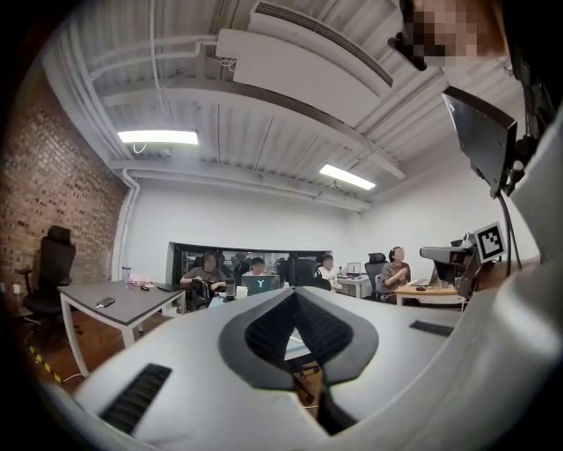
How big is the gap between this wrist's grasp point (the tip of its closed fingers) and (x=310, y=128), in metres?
1.723

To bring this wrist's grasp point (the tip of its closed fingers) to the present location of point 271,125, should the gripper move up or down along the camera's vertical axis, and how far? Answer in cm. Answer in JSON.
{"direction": "up", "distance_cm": 141.9}

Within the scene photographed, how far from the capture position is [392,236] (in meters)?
2.425

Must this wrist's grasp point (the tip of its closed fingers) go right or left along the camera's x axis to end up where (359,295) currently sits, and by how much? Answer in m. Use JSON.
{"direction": "right", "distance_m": 1.168}

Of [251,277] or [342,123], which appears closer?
[251,277]

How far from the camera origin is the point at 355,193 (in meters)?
3.281

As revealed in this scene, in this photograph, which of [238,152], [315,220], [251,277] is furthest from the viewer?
[315,220]

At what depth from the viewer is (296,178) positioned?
281.8 cm

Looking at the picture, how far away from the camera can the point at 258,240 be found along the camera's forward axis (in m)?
2.559

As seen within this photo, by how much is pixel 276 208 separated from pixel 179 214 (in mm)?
1940

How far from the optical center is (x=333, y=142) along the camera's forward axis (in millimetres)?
1847

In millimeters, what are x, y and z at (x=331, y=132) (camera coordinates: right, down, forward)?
(550, -1110, 1384)

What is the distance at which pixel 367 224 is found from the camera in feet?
9.897

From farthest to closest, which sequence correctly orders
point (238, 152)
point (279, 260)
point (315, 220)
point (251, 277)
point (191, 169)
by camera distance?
point (315, 220)
point (279, 260)
point (238, 152)
point (191, 169)
point (251, 277)

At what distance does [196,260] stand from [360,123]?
3.155 m

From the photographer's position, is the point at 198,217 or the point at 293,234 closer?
the point at 198,217

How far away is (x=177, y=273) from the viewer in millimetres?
2007

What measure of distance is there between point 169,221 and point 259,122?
7.331ft

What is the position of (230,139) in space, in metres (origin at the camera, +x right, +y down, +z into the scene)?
(-0.865, -1.304, 1.766)

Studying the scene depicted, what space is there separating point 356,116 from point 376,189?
88.47 inches

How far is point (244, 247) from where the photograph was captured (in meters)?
2.421

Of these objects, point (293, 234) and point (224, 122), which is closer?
point (224, 122)

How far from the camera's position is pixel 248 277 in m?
1.145

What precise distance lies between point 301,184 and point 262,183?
0.736 meters

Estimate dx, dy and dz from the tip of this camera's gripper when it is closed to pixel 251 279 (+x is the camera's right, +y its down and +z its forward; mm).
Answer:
(-328, 463, 1038)

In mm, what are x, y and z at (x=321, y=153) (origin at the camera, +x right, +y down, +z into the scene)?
(617, -1215, 2107)

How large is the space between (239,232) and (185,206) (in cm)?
116.0
